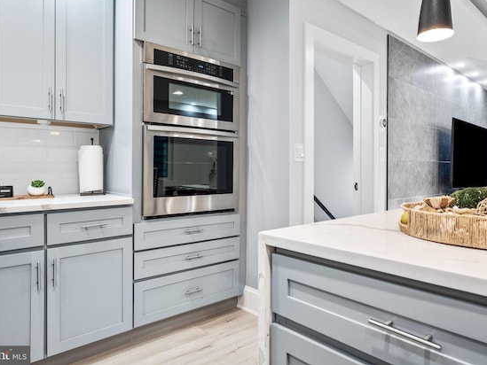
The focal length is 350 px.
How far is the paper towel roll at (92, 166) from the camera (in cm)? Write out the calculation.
Endpoints: (90, 145), (90, 193)
Real size ≈ 32.8 cm
Apparent size = 193 - 145 = 48 px
Depth = focal length · real size / apparent size = 350 · 32.8 / 48 = 239.2 cm
